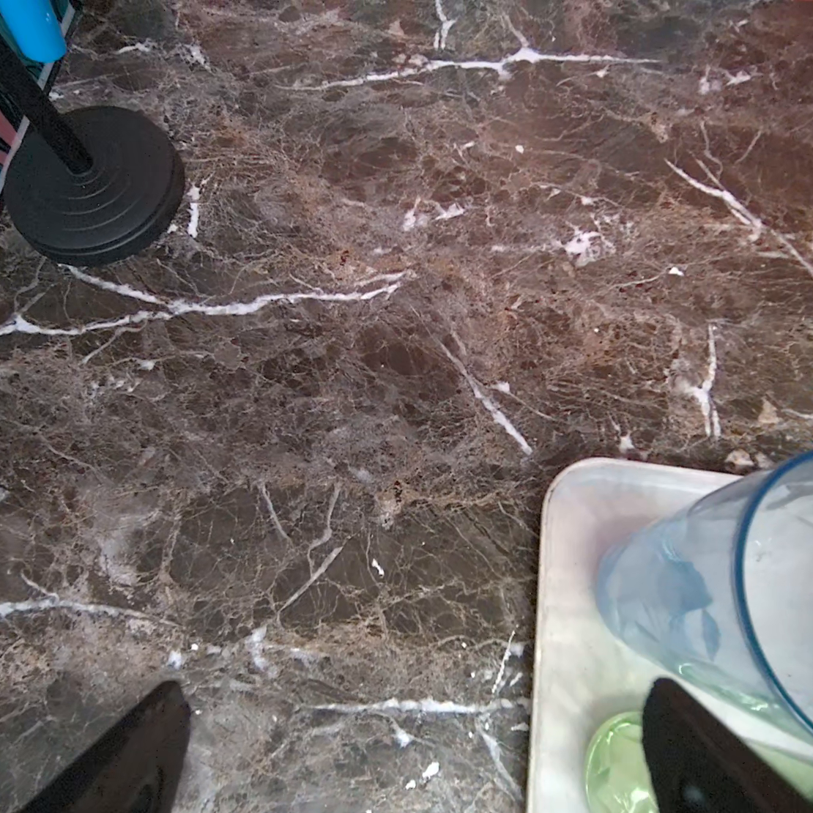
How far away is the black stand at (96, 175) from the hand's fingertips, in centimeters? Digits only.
36.5
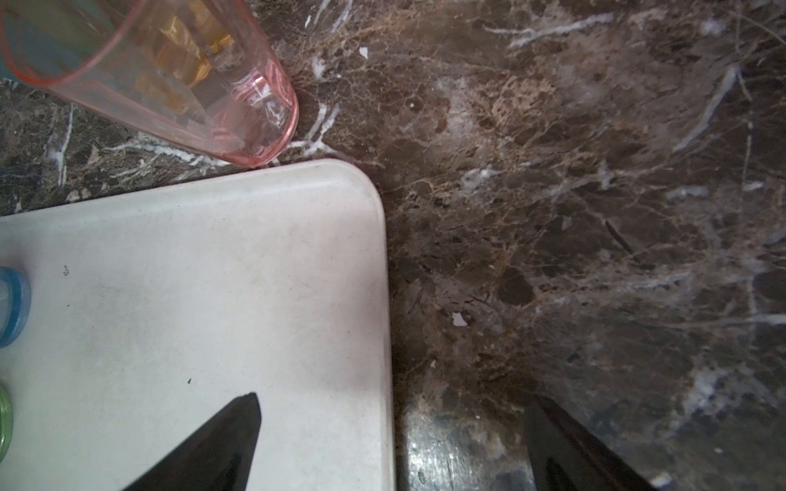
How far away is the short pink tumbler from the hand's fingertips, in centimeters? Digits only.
14.0
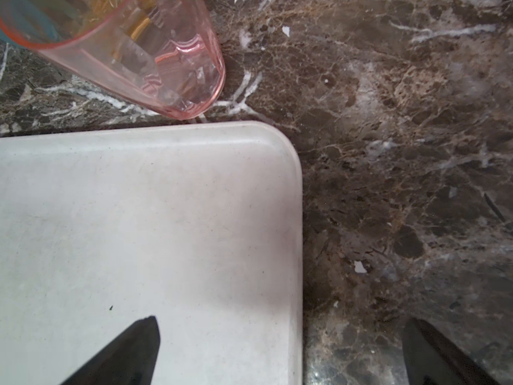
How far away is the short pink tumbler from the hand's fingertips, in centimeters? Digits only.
12.5
